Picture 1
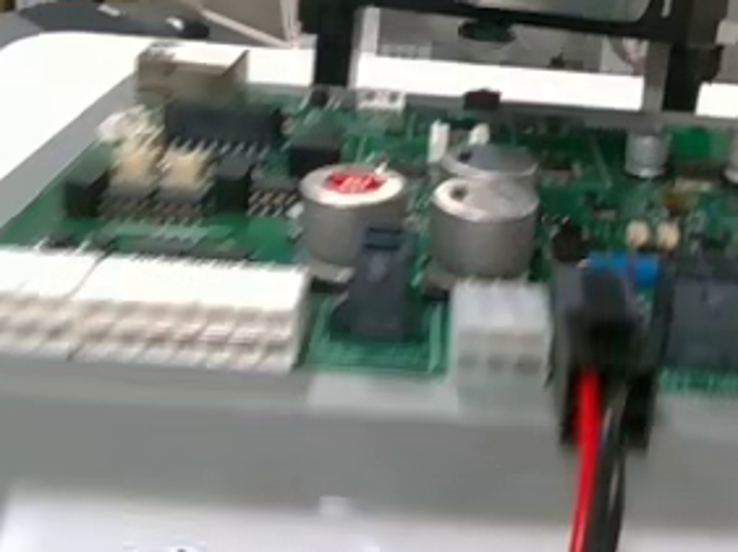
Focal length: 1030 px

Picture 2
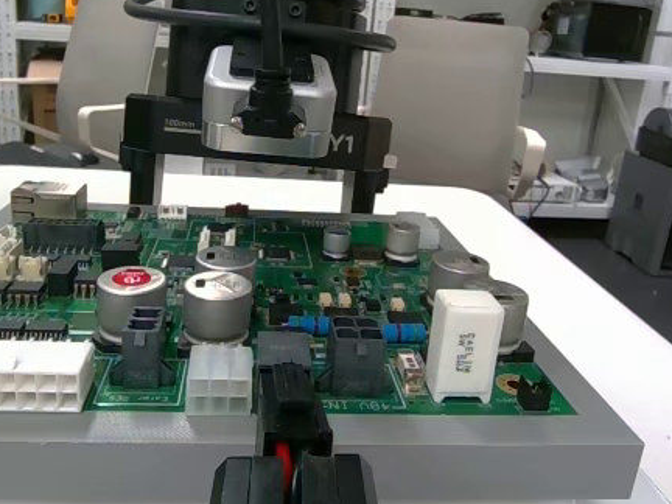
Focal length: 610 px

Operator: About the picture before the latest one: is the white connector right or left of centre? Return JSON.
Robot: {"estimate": "right"}
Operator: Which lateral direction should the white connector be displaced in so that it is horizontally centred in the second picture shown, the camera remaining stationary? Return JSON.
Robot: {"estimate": "right"}
